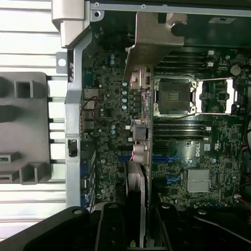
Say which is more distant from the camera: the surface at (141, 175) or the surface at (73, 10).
The surface at (73, 10)

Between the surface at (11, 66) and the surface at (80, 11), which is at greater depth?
The surface at (11, 66)

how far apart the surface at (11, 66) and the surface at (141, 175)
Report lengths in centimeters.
36.2 cm

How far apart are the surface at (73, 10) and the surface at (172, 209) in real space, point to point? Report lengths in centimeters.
21.3 cm

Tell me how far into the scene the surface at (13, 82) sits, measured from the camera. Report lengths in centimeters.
37.7 cm

